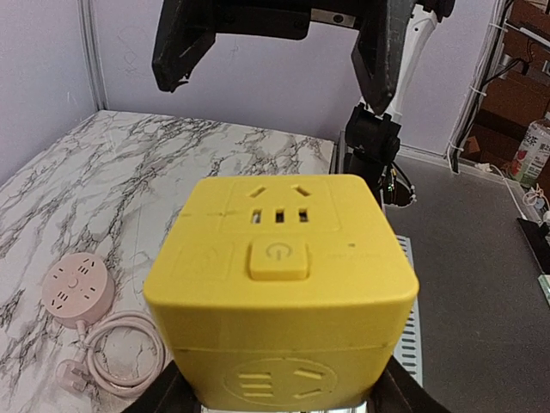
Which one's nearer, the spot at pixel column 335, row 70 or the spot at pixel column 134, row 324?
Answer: The spot at pixel column 134, row 324
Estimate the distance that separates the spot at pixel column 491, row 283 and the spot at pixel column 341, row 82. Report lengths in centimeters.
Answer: 51.4cm
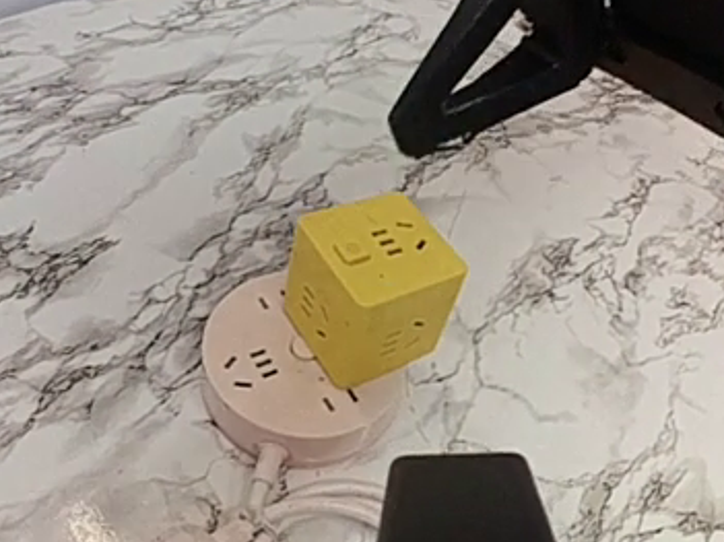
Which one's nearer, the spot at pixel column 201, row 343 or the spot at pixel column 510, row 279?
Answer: The spot at pixel column 201, row 343
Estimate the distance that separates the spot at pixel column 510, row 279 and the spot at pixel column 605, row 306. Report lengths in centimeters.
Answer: 6.6cm
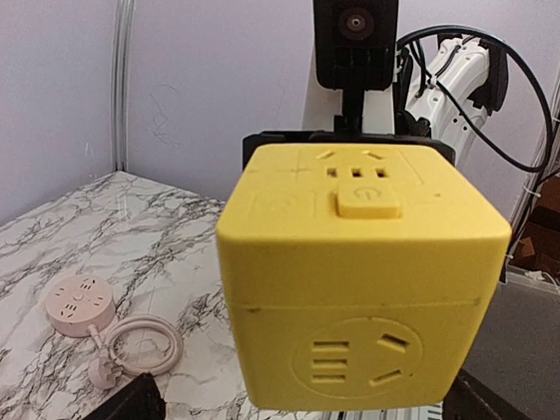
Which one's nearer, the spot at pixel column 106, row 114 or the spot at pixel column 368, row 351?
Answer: The spot at pixel column 368, row 351
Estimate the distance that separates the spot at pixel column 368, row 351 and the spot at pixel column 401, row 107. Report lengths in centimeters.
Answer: 22.8cm
